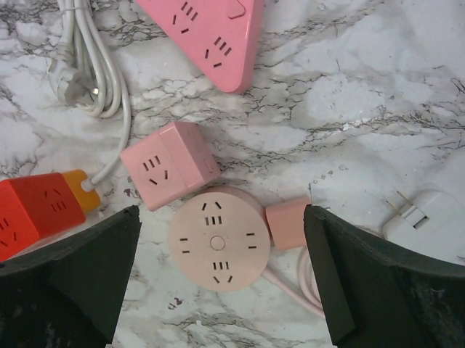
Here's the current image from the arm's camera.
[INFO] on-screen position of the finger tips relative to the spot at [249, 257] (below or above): Above.
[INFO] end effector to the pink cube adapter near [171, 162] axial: 8.0 cm.
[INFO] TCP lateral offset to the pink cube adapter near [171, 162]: 4.6 cm to the left.
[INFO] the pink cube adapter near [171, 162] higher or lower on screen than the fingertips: Higher.
